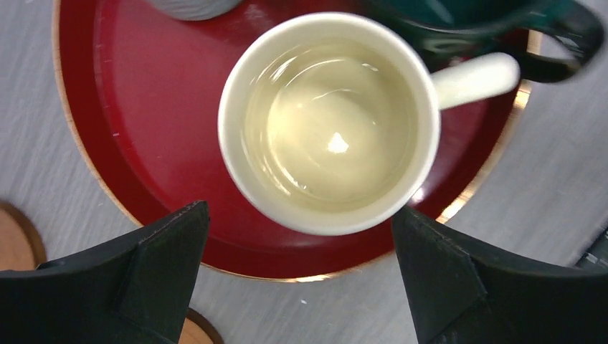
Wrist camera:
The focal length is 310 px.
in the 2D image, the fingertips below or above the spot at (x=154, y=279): above
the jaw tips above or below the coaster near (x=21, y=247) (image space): above
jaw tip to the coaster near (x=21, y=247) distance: 26.7 centimetres
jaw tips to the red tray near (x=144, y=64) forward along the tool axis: 12.8 centimetres
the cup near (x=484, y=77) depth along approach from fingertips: 3.2 centimetres
